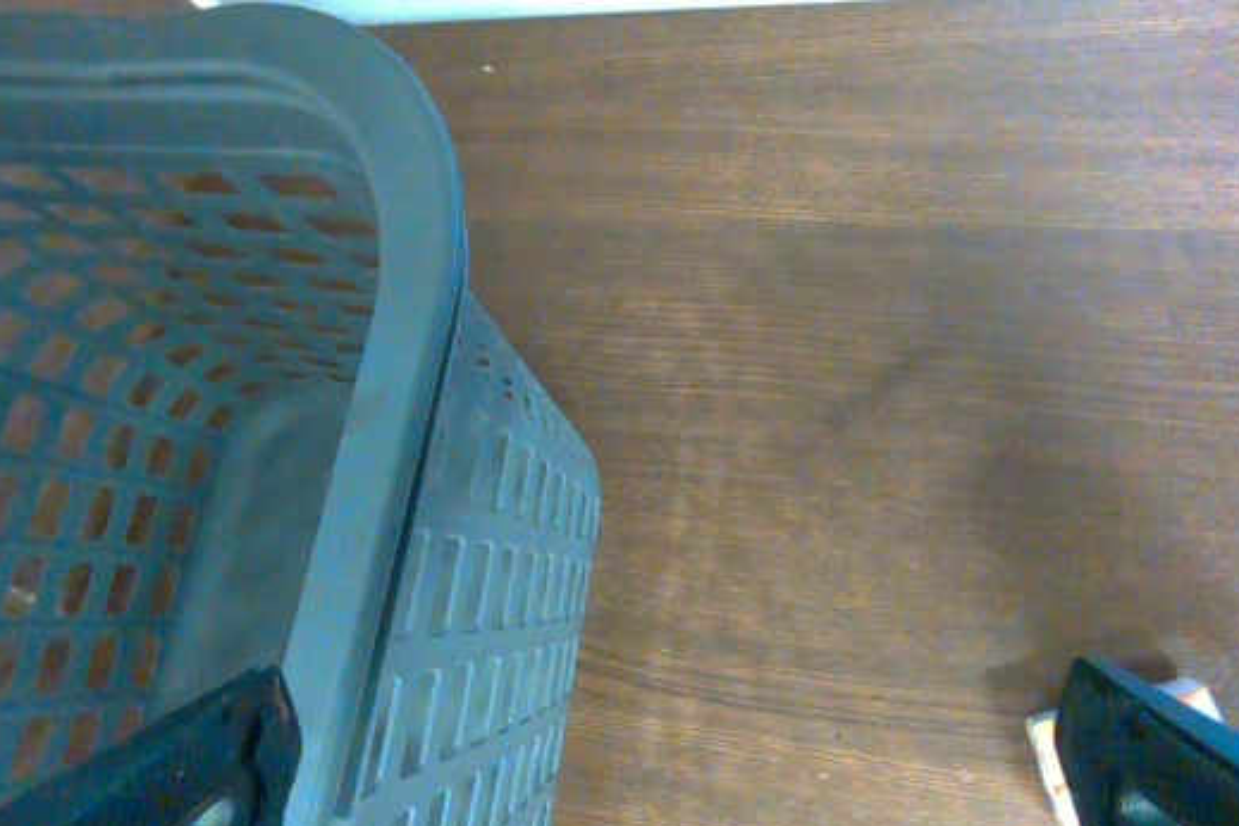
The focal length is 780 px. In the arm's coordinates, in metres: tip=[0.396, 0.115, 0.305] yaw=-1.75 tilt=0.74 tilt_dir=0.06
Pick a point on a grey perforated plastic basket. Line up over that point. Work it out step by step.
Grey perforated plastic basket: pixel (211, 342)
Going straight down, the gripper lands at: (811, 652)
Offset right in the image ≈ -0.287 m
Offset up in the image ≈ 0.146 m
Image right, in the arm's axes = (cos(yaw), sin(yaw)) = (cos(-1.75), sin(-1.75)) = (-0.178, -0.984)
Image up, in the arm's axes = (-sin(yaw), cos(yaw)) = (0.984, -0.178)
Move = offset right × image right + offset up × image up = -0.287 × (-0.178, -0.984) + 0.146 × (0.984, -0.178) = (0.195, 0.256) m
New position = tip + move = (0.396, 0.115) + (0.195, 0.256) = (0.591, 0.371) m
Distance to move = √(0.195² + 0.256²) = 0.322 m
Already lined up (within 0.02 m)? 0.322 ≥ 0.02, so no
